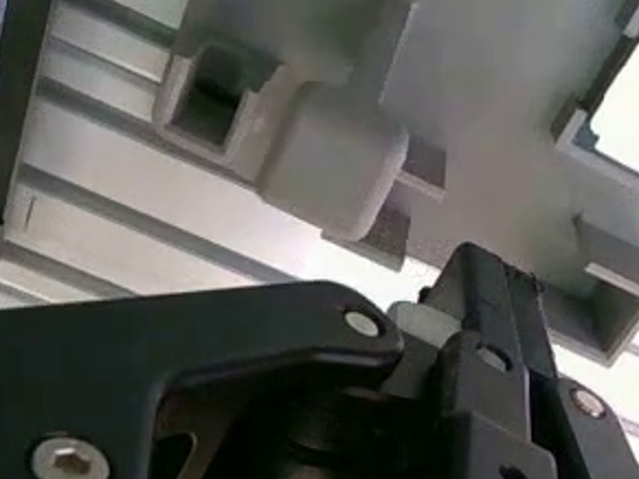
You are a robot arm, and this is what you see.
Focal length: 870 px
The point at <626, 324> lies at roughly 32.5 centimeters from the camera.
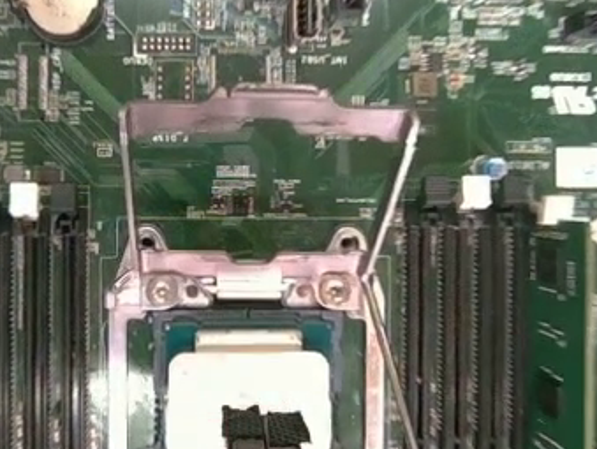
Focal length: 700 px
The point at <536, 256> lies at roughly 19.5 centimeters from the camera.
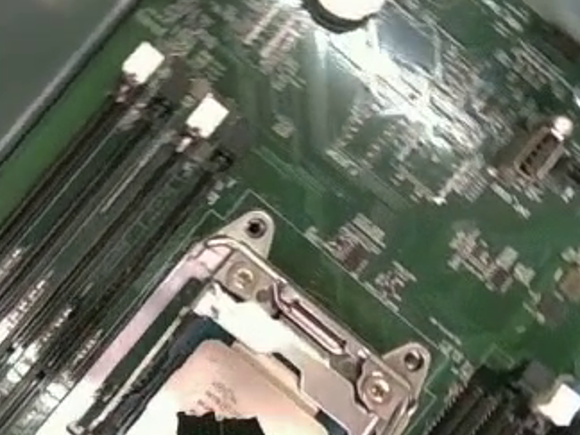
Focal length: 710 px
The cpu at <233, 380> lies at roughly 18.6 centimeters from the camera.
